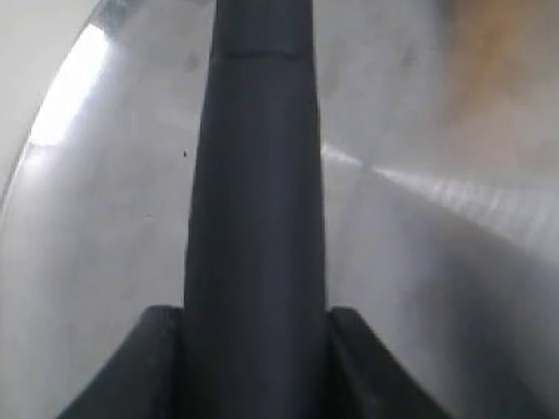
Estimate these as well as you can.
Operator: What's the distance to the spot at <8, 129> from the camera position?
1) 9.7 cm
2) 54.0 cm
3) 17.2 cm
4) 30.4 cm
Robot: 4)
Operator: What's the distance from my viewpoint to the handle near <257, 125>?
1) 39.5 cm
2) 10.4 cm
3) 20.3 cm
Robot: 2)
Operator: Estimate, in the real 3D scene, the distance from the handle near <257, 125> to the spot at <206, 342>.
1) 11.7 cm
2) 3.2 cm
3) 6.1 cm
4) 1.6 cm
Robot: 2)
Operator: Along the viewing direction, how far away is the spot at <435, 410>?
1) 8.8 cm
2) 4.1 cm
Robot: 1)
